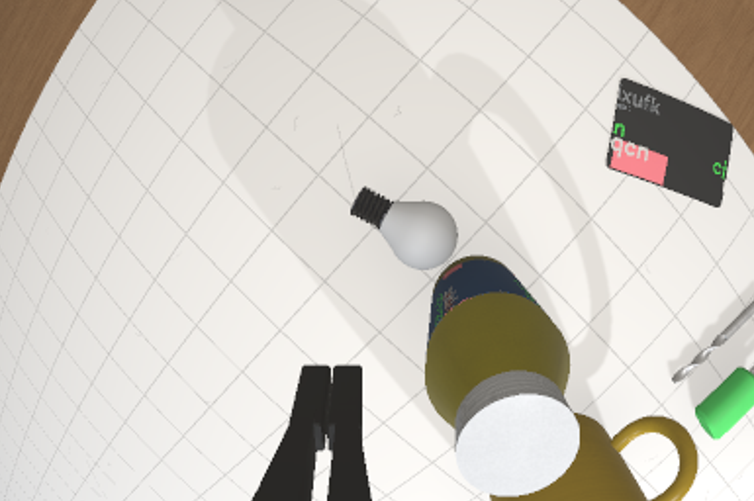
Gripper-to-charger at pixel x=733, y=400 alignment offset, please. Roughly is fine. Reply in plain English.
Needs 0.24 meters to the right and 0.07 meters down to point at the charger at pixel x=733, y=400.

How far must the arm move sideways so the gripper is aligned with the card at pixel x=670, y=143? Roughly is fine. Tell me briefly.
0.19 meters to the right, roughly.

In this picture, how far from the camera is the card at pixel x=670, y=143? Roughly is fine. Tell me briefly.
Around 0.19 meters.

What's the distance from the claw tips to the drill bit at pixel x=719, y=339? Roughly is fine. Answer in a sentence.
It's 0.24 meters.

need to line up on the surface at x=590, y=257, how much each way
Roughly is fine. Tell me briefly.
0.13 meters to the right and 0.01 meters up.

